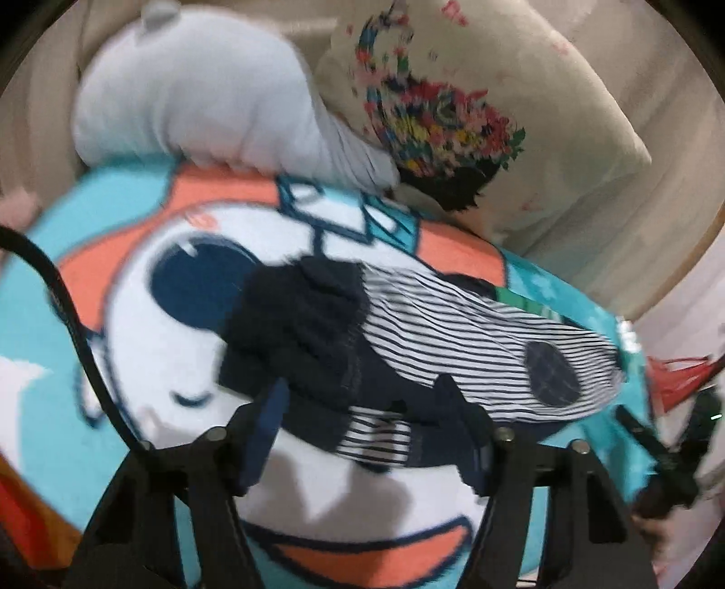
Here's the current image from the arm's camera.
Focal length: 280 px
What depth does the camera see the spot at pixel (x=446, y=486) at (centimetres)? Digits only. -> 14.9
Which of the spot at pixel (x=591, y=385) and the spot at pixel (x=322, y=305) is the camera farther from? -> spot at pixel (x=591, y=385)
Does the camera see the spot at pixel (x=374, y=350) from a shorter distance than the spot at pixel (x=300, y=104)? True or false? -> true
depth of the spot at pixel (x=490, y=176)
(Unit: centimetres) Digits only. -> 24.2
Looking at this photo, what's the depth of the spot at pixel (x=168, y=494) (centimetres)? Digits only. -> 5.4
